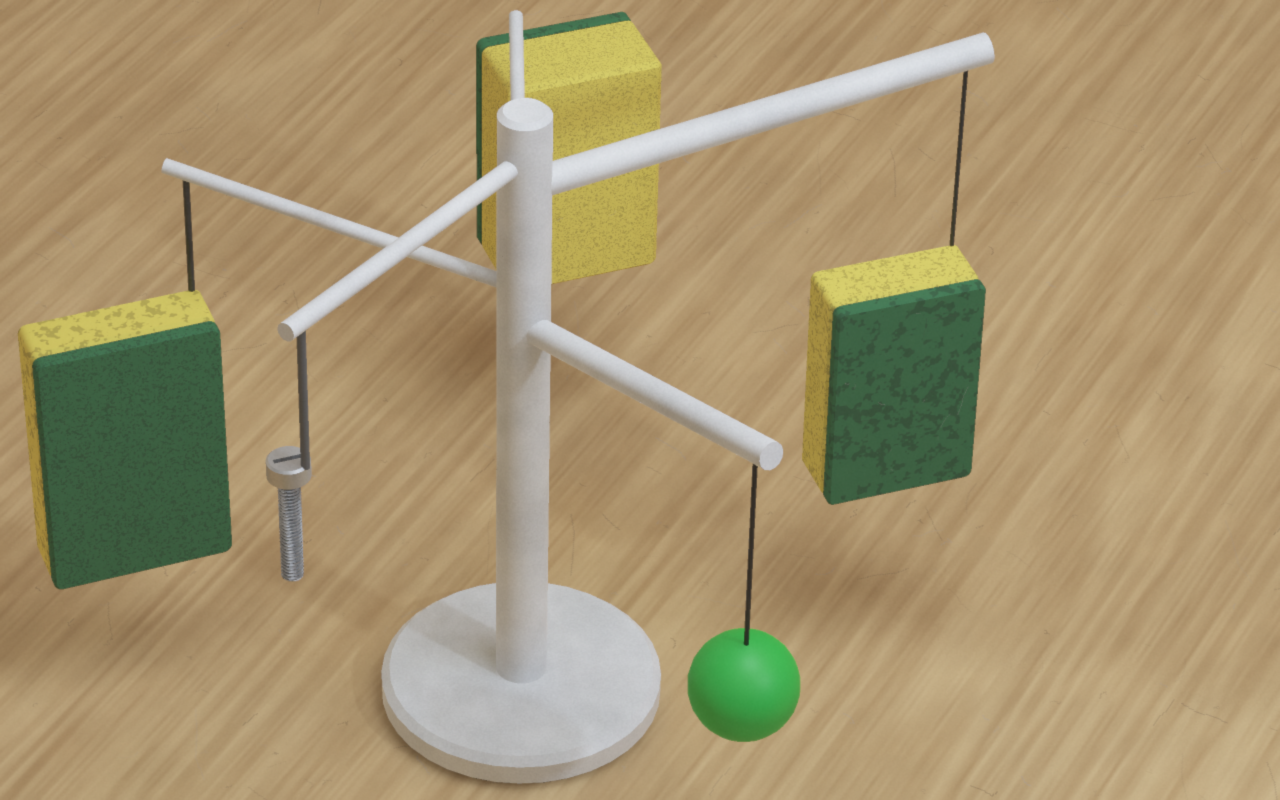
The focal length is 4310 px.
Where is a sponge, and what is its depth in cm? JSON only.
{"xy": [126, 438], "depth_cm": 156.6}
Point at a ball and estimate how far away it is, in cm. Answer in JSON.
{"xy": [743, 685], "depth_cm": 148.9}
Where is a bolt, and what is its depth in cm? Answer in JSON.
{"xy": [290, 507], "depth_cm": 145.1}
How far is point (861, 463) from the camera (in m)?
1.599
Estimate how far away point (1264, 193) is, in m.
1.919
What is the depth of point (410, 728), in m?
1.610
